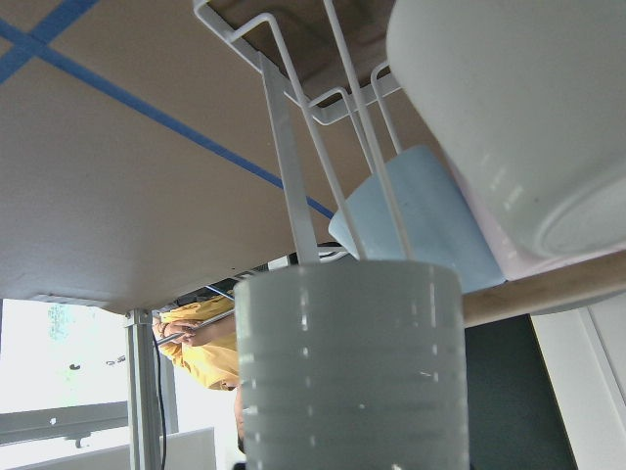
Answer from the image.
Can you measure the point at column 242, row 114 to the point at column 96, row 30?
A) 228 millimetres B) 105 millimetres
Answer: B
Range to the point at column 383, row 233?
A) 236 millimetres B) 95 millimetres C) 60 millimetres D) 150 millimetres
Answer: A
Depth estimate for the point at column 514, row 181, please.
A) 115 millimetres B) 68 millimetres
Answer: A
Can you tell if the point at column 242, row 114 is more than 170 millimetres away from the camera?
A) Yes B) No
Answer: A
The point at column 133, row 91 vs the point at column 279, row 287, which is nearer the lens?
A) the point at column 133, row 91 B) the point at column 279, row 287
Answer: B
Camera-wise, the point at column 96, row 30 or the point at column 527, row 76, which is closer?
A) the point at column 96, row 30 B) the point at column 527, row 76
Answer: B
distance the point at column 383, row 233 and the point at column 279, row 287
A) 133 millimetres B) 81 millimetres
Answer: A
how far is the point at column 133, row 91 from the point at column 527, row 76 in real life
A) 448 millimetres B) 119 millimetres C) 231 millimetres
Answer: C
